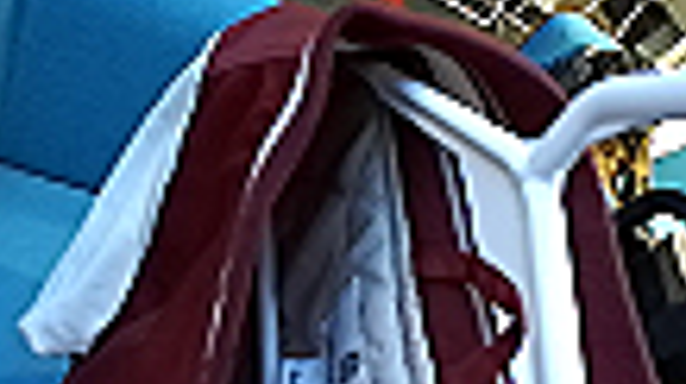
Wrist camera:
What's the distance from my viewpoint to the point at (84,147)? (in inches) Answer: 29.7 in
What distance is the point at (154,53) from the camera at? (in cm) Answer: 68.3 cm
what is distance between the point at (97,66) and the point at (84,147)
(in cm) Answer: 11.9 cm
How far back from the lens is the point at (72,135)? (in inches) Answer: 29.2 in
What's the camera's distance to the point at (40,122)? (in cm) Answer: 73.0 cm
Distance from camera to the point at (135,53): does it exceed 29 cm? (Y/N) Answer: Y
